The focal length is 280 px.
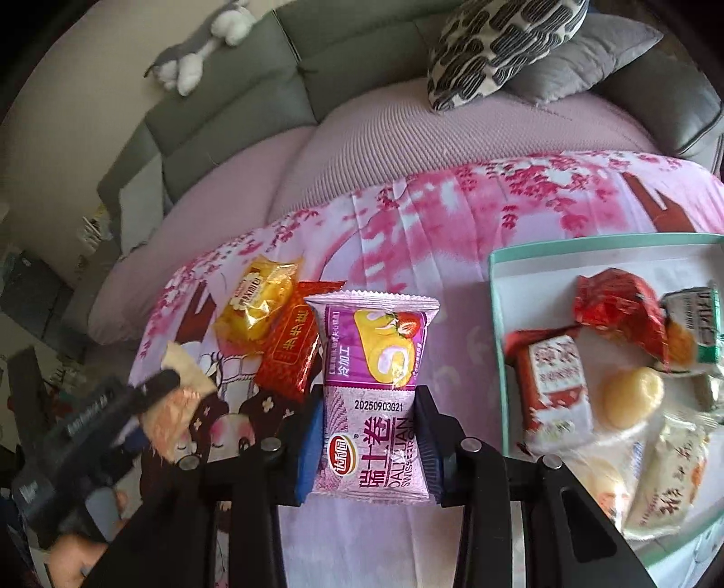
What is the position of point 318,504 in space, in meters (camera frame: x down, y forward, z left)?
(0.140, 0.174, 0.036)

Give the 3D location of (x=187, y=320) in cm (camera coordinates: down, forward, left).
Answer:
(0.2, 34.0, 25.8)

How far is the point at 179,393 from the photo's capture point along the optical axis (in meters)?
0.183

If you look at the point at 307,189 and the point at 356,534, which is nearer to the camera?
the point at 356,534

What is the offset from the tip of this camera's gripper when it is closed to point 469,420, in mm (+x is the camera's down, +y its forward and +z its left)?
(30, 36, -66)

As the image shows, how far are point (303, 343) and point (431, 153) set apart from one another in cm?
30.5

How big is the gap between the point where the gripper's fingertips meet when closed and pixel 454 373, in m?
0.081

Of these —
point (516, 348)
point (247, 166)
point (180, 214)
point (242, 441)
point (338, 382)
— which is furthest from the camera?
point (180, 214)

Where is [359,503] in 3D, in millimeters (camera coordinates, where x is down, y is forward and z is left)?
(129, 165, 5)

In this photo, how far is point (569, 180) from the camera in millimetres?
213

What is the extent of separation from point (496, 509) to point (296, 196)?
1.562 feet

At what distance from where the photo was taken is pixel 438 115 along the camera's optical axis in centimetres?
35.4

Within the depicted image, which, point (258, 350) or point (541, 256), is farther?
point (258, 350)

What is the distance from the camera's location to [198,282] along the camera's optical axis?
0.388 metres

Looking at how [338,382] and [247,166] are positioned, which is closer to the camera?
[338,382]

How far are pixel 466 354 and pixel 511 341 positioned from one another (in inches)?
1.66

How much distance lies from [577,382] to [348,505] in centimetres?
17.1

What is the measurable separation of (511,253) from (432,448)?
15.8cm

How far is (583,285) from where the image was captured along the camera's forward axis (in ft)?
0.511

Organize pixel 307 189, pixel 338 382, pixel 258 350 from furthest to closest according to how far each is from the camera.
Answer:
1. pixel 307 189
2. pixel 258 350
3. pixel 338 382

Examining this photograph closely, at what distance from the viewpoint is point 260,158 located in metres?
0.654

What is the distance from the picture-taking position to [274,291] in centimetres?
26.3

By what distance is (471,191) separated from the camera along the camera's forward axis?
0.845 feet

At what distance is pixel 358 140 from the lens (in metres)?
0.414

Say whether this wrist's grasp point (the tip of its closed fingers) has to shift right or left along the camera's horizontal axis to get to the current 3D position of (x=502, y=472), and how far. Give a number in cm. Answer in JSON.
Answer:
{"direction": "right", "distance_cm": 3.6}

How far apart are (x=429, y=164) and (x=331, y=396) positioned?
0.336 metres

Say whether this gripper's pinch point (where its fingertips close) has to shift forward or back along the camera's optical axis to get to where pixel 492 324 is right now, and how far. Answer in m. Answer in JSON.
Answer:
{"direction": "forward", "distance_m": 0.061}
